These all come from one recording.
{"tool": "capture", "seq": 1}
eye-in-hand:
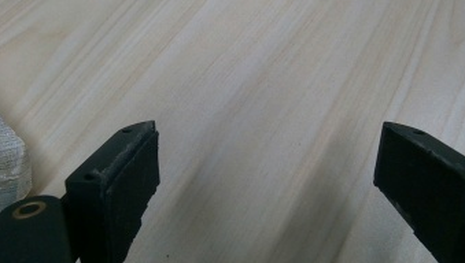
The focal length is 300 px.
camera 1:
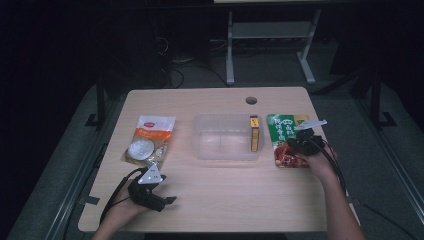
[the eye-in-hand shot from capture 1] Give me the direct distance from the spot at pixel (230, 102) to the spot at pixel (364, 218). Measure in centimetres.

7.2 centimeters

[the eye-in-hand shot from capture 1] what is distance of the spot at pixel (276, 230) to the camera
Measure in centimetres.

11.4 centimeters

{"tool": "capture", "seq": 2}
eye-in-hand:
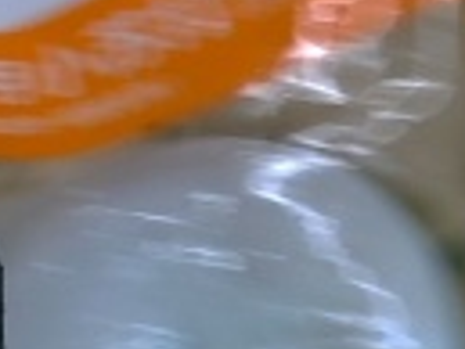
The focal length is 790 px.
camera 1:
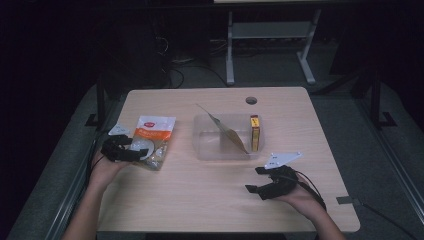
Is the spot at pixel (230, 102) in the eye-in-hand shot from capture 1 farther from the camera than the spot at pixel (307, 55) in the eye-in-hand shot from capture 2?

No

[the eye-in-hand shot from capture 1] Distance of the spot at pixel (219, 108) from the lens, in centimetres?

13.3 centimeters

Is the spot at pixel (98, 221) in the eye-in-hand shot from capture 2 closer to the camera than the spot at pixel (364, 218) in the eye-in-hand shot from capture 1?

No

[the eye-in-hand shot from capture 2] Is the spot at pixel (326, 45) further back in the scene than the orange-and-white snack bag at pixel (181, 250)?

Yes

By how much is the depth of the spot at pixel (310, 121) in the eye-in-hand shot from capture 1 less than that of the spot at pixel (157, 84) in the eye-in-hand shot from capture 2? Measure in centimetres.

3.1 centimeters

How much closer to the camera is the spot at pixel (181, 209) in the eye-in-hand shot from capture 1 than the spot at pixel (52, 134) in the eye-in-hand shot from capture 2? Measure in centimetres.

3.6 centimeters

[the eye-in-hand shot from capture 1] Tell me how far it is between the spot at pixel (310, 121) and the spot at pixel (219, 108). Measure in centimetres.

4.0 centimeters

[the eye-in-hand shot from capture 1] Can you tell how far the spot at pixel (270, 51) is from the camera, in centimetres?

14.3 centimeters

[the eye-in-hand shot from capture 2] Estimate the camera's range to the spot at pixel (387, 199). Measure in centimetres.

14.8 centimeters

